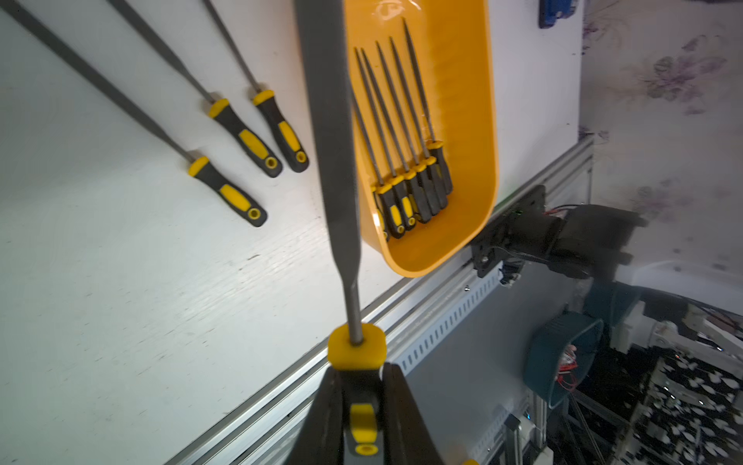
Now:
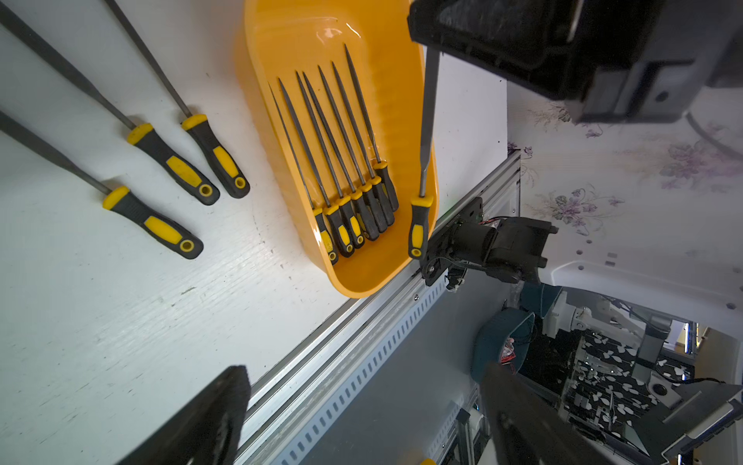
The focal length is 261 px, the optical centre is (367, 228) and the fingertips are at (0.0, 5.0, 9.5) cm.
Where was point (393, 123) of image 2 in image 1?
[450, 100]
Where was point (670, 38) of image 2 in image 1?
out of view
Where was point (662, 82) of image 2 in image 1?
out of view
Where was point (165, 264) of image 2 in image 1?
[235, 230]
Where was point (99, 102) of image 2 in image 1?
[188, 80]
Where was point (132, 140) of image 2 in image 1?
[212, 114]
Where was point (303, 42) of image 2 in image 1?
[363, 18]
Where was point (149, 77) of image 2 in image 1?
[228, 57]
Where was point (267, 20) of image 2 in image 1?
out of view
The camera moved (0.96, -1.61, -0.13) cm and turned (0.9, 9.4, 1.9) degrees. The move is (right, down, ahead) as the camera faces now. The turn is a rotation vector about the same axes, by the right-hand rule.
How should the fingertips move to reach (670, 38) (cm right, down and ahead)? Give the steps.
Same point in image 1: out of view, so can't triangulate
Depth by eye ~ 7.9 cm
Right of the camera ~ 9.2 cm
Down from the camera ~ -5.4 cm
Offset = (right, down, depth) - fingertips = (9.2, -5.4, 7.9) - (0.0, 5.0, 9.5) = (9.2, -10.4, -1.6) cm
Is that point where the fingertips would close? no
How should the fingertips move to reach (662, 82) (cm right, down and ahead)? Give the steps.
Same point in image 1: out of view, so can't triangulate
Depth by eye ~ 8.8 cm
Right of the camera ~ 10.0 cm
Down from the camera ~ -4.6 cm
Offset = (right, down, depth) - fingertips = (10.0, -4.6, 8.8) - (0.0, 5.0, 9.5) = (10.0, -9.6, -0.7) cm
Is that point where the fingertips would close? no
